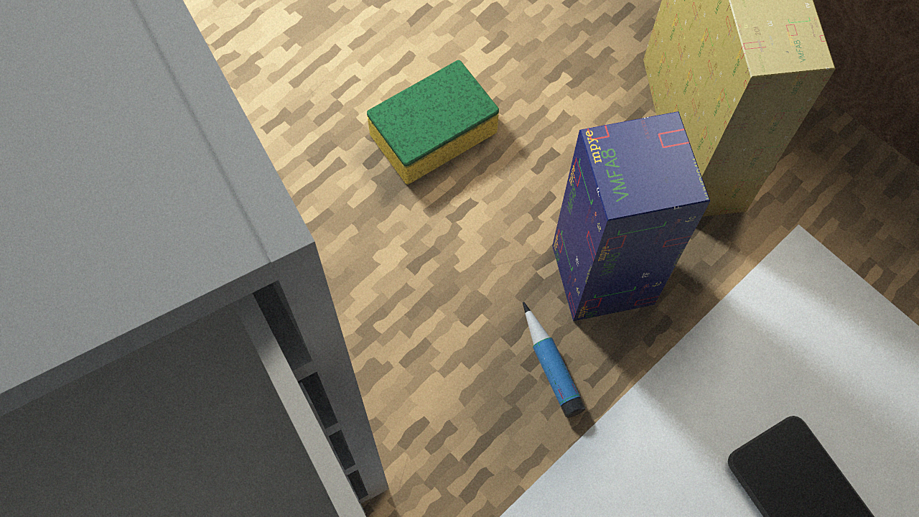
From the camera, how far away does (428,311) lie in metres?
0.829

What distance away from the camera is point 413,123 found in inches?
33.66

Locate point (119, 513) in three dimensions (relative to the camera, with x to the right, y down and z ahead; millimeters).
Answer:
(-141, 106, 413)

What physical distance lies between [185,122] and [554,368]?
1.591ft

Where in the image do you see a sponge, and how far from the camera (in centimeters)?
(433,121), 85.6 centimeters

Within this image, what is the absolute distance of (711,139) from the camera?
76.0 centimetres

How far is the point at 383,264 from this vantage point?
84.5cm

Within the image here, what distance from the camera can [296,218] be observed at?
13.63 inches

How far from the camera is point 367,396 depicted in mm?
800

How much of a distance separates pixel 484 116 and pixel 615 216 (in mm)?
243

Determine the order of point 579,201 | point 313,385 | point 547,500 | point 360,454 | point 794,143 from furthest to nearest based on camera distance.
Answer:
1. point 794,143
2. point 547,500
3. point 579,201
4. point 360,454
5. point 313,385

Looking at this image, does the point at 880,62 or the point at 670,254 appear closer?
the point at 670,254

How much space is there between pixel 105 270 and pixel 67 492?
13.0cm

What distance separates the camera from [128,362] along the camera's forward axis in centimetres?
43.9

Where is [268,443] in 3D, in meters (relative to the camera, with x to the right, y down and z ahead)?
(-0.082, 0.079, 0.426)

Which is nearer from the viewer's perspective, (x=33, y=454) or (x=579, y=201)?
(x=33, y=454)

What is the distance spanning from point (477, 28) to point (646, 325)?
12.88 inches

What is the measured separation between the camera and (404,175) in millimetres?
861
